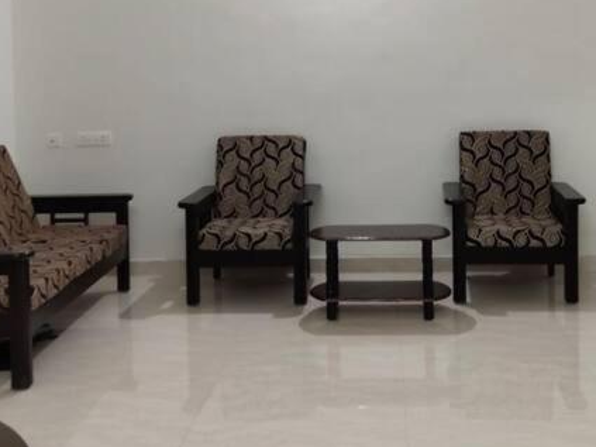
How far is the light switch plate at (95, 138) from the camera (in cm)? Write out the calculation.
Edges: (74, 139), (112, 138)
Actual size ≈ 23.5 cm
Apparent size = √((112 - 74)² + (139 - 138)²) = 38 px
Focal length ≈ 920 px
Distance from the camera = focal length · actual size / apparent size = 920 · 23.5 / 38 = 568.9 cm
